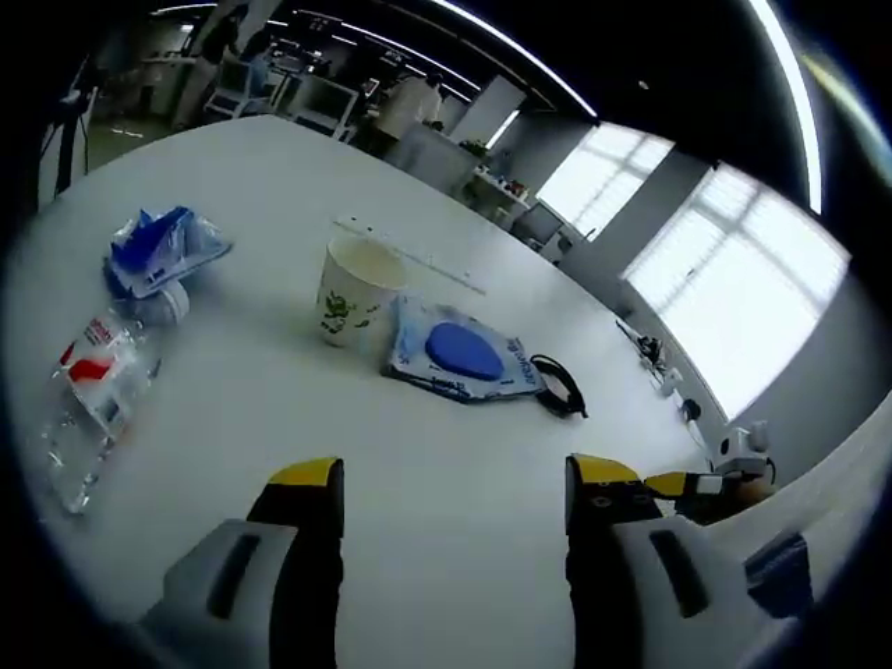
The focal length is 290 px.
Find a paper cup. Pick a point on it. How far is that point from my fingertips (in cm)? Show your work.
Where the fingertips would meet: pixel (450, 443), depth ≈ 12.4 cm
Paper cup: pixel (349, 286), depth ≈ 20.5 cm
Ahead = object depth - fingertip depth = 20.5 - 12.4 = 8.1 cm
Right of the fingertips ≈ -7.6 cm
Down from the fingertips ≈ -8.3 cm
Straight-line distance = √(ahead² + right² + down²) = √(8.1² + (-7.6)² + (-8.3)²) = 13.9 cm
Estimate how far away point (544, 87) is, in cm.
365.3
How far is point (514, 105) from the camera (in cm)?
439.6
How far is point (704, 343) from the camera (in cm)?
167.1
